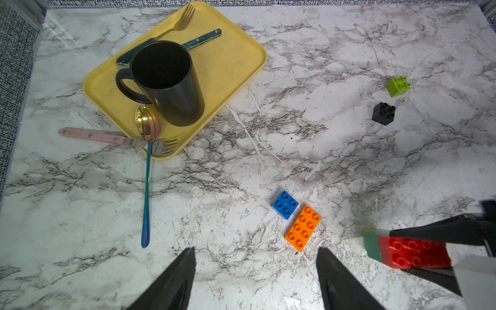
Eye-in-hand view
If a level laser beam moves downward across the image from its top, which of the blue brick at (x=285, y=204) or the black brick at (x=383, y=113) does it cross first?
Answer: the black brick
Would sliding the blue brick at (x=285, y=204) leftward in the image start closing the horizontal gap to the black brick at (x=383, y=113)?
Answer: no
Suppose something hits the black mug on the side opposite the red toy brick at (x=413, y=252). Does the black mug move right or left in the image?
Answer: right
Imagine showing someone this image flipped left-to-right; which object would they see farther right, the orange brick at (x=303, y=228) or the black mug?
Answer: the black mug
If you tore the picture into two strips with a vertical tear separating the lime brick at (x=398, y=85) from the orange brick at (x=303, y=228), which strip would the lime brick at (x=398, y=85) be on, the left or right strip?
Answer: right
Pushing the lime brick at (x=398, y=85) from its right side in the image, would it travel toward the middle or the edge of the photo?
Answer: the middle
